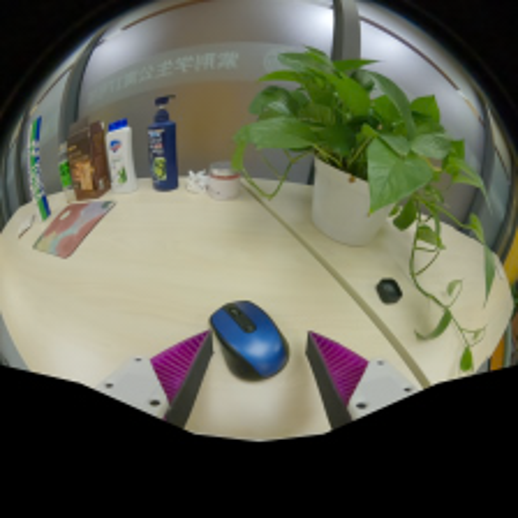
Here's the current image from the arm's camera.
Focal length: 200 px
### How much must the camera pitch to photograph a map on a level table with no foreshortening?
Approx. 46 degrees

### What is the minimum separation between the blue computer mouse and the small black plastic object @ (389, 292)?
Approx. 7.0 inches

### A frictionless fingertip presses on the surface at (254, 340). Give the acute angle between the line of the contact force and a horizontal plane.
Approx. 83 degrees

